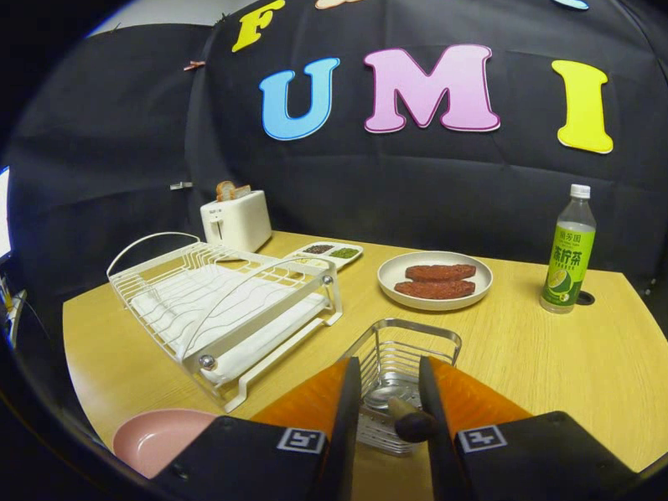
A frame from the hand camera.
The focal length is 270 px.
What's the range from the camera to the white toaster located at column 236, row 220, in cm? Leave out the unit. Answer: 61.8
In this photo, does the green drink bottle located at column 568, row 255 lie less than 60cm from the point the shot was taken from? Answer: Yep
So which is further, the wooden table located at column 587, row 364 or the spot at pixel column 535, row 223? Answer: spot at pixel column 535, row 223
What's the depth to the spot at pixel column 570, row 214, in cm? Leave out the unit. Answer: 25.9
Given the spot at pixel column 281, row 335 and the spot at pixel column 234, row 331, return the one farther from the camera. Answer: spot at pixel column 281, row 335
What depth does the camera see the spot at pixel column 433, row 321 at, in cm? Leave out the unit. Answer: 34.9
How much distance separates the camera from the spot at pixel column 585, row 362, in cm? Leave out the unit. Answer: 18.9
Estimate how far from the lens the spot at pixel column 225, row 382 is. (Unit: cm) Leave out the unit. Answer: 27.1
